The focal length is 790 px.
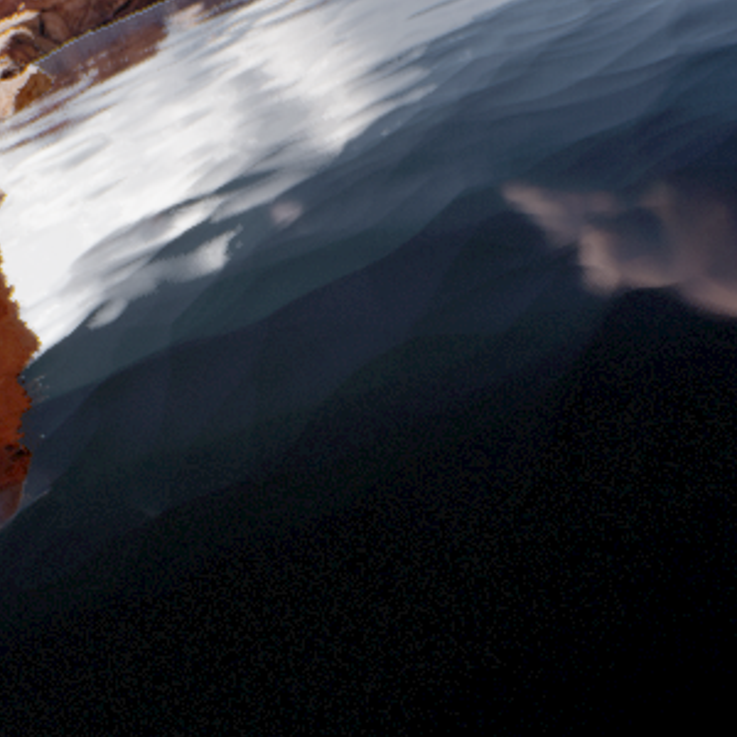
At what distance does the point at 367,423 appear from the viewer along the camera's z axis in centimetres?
1212

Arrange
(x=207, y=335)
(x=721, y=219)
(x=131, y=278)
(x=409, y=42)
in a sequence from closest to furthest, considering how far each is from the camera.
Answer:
1. (x=721, y=219)
2. (x=207, y=335)
3. (x=131, y=278)
4. (x=409, y=42)

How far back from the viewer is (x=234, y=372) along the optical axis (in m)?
14.8

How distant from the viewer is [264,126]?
29.7 metres

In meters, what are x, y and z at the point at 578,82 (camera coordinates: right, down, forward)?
(5.62, -7.76, 22.15)

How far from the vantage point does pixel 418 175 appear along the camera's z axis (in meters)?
20.2

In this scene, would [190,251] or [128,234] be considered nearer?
[190,251]

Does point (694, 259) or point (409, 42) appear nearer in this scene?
point (694, 259)

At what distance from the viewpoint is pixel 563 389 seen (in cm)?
1139

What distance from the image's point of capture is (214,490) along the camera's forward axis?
1186 cm

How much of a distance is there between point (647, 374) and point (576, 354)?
1.16 metres

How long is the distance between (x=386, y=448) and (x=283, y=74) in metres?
29.3

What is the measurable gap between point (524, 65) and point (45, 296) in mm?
16148

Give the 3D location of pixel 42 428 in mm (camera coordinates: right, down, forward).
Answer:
(-6556, 1215, 15236)

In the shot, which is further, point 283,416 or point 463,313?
point 463,313

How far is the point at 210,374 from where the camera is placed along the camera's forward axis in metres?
15.0

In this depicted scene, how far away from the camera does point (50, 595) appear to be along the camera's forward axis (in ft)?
35.8

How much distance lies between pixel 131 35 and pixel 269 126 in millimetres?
58371

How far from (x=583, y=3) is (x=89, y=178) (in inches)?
794

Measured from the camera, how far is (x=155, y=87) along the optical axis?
46142 mm

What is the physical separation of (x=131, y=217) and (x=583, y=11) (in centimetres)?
1703

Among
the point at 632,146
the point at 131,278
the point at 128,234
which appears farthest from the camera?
the point at 128,234

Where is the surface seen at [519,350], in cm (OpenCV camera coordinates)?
(231, -27, 1252)
